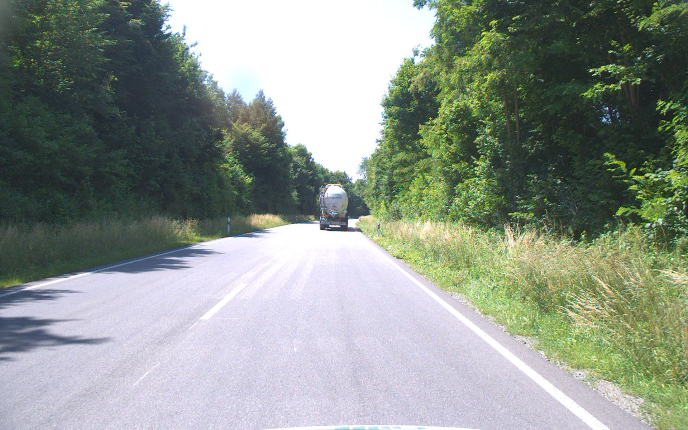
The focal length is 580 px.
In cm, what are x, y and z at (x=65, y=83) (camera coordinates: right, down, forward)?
(-1422, -610, 2892)

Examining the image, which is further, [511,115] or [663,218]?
[511,115]

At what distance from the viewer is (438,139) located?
32865 millimetres

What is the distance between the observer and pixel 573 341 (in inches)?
278

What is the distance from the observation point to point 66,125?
2593 cm

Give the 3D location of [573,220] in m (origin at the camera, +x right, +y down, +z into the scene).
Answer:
(6.14, 0.23, 15.85)

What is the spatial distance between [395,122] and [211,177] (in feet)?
53.4

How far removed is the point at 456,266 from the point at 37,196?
1603cm

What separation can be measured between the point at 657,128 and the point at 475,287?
21.7ft

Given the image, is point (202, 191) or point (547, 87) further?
point (202, 191)

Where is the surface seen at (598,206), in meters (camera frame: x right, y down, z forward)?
(6.41, -0.12, 14.88)

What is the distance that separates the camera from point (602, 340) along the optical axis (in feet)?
21.9

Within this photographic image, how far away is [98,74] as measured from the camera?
3344 centimetres

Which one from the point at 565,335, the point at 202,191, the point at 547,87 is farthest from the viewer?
the point at 202,191

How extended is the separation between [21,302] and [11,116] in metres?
14.2

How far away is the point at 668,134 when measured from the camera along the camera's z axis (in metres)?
12.0

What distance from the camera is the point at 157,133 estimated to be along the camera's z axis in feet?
126

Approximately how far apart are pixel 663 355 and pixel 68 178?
88.9 feet

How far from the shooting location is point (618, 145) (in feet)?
47.8

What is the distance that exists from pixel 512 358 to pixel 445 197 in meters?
28.1

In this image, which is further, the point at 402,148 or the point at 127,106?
the point at 402,148

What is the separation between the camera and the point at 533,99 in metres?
18.3

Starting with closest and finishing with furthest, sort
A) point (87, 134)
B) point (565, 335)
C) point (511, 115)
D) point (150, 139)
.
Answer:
point (565, 335) < point (511, 115) < point (87, 134) < point (150, 139)
